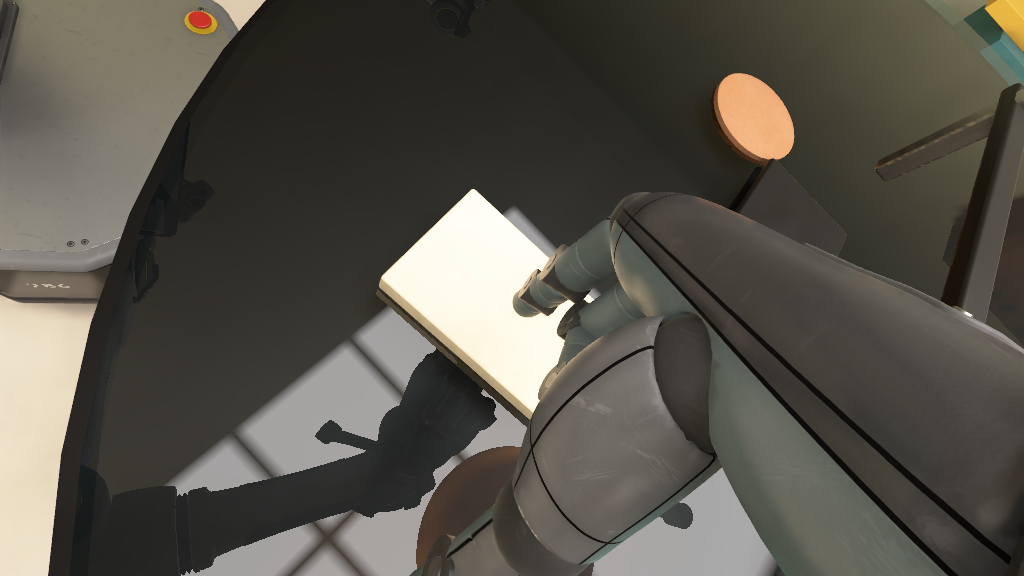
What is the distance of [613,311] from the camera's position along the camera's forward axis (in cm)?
17.5

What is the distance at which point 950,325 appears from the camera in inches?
2.53

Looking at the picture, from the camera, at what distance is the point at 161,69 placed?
748 millimetres

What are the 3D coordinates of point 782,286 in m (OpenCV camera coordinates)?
(0.045, 0.000, 0.076)

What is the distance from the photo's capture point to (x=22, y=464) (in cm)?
75.2

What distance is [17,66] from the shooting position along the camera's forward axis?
2.223ft

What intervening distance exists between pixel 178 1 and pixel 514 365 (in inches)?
36.69

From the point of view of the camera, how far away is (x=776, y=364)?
0.067m

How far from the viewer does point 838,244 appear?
1.461 ft

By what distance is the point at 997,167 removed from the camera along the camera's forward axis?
266mm

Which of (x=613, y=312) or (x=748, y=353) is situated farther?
(x=613, y=312)

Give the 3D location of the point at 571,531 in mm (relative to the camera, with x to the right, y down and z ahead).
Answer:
(12, 51, 96)

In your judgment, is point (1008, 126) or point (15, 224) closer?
point (1008, 126)

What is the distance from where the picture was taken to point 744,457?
0.223 feet

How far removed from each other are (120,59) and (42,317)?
47.0 cm

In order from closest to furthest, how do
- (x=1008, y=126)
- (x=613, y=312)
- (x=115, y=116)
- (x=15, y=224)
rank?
(x=613, y=312)
(x=1008, y=126)
(x=15, y=224)
(x=115, y=116)

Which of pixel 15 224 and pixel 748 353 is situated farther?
pixel 15 224

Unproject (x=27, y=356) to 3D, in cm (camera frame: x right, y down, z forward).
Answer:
(-83.1, 11.8, 79.1)

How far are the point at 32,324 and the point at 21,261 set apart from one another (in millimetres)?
277

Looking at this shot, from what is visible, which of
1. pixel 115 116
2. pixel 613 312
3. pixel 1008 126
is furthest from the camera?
pixel 115 116

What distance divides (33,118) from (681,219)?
0.948 metres

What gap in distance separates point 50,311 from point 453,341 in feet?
3.124
